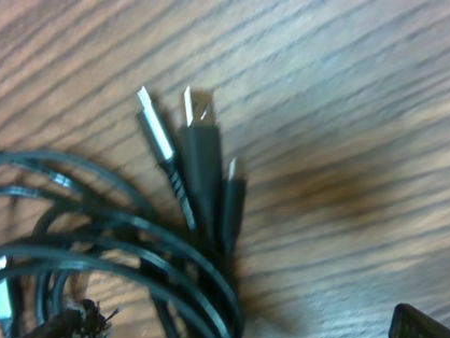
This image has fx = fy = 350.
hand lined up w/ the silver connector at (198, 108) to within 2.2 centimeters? no
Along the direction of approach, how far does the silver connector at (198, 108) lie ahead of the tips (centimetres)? approximately 6.6 centimeters
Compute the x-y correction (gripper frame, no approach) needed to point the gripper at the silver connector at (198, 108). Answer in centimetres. left by 2.1 centimeters, then up by 4.4 centimeters
